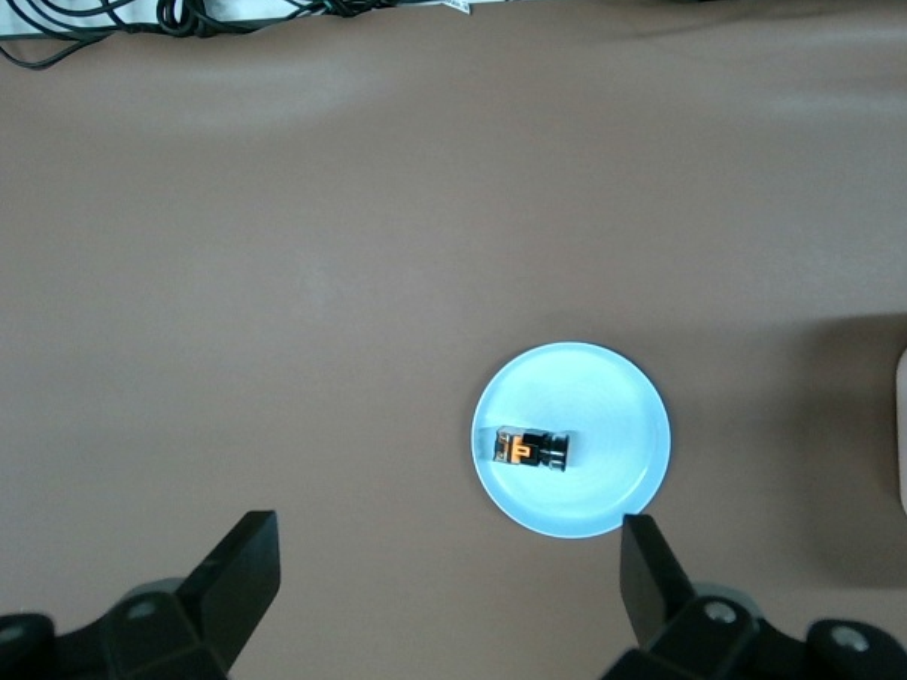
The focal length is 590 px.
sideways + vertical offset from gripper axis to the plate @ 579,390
right by 10.0 cm, down by 3.6 cm
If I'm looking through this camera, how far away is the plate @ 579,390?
56.4 cm
